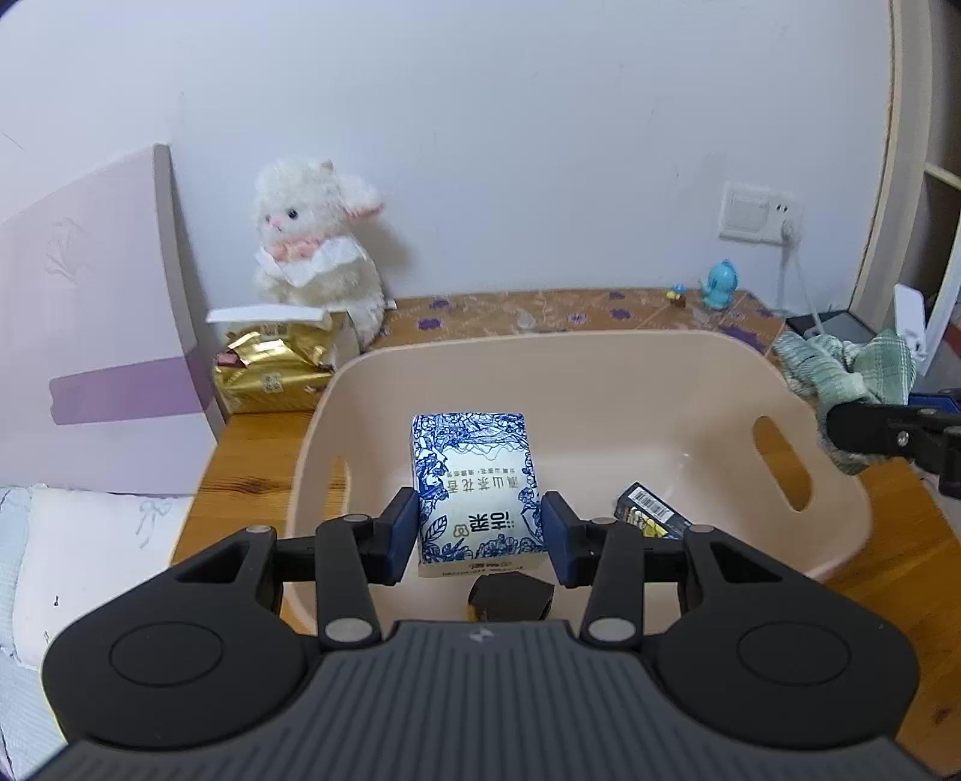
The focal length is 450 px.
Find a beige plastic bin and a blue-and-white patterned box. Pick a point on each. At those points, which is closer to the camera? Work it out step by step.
Beige plastic bin: at (691, 361), depth ≈ 31.4 cm
Blue-and-white patterned box: at (474, 487), depth ≈ 15.6 cm
Compare the depths: 15.6 < 31.4
Answer: blue-and-white patterned box
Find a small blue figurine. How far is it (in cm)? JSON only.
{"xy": [721, 285], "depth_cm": 56.1}
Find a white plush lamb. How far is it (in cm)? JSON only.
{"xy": [312, 246], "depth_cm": 44.4}
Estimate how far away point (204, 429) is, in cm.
57.2
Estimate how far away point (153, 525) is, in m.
0.58
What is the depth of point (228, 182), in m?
0.48
